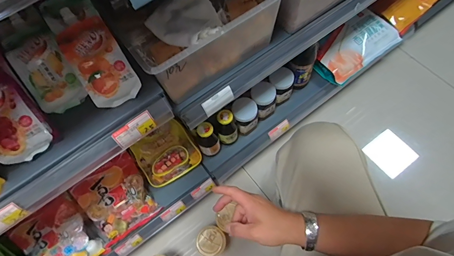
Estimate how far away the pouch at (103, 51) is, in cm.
46.4
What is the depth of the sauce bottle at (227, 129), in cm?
80.4
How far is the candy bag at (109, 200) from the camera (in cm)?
75.8
